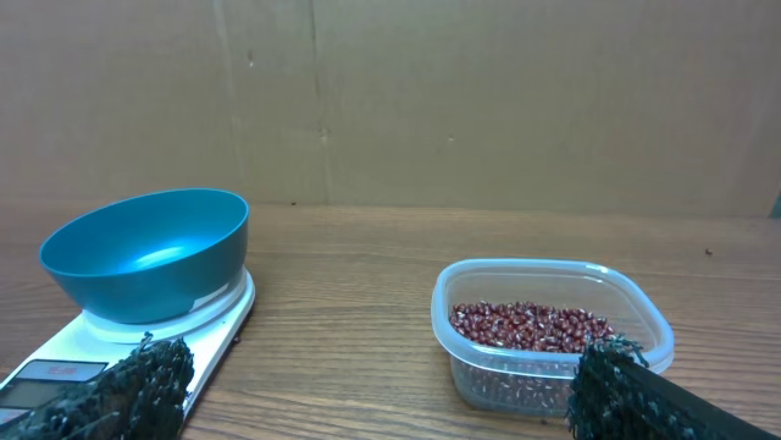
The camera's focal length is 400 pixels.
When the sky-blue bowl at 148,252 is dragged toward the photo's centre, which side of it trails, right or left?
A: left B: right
A
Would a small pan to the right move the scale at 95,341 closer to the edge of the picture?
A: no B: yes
B
